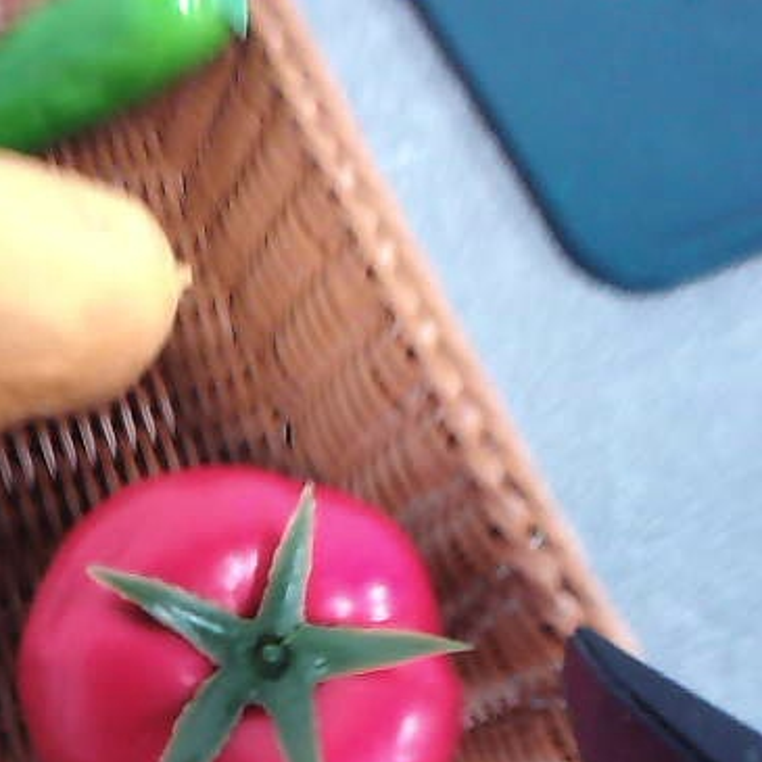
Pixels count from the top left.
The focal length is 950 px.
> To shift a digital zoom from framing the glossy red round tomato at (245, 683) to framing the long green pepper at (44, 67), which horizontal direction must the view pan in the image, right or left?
left
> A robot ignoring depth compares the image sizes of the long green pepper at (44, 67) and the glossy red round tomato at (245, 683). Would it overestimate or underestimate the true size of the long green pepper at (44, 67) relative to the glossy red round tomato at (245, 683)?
underestimate
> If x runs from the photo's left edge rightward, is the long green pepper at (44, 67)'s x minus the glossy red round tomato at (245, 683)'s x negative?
yes
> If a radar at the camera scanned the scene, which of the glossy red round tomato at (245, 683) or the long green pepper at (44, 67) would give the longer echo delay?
the long green pepper
